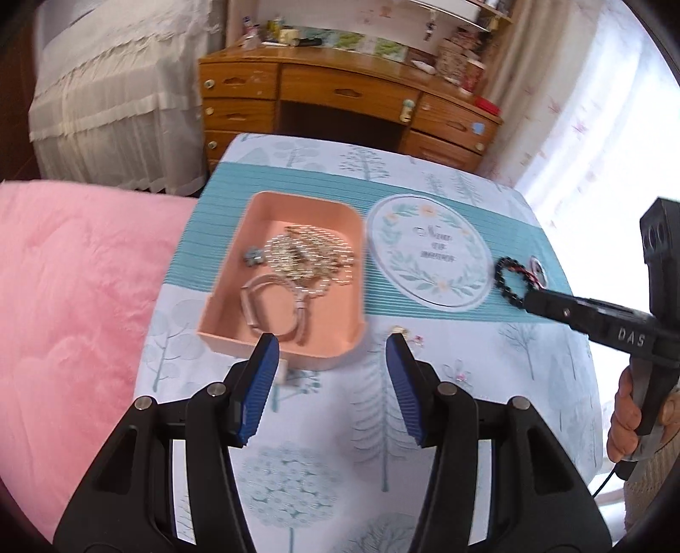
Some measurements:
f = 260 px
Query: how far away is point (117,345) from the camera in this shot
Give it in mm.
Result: 301 mm
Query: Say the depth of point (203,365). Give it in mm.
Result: 211 mm
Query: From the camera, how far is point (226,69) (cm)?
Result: 69.6 cm
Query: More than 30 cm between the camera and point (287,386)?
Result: no
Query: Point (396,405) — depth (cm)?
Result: 22.0 cm
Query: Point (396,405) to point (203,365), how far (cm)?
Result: 18.7 cm
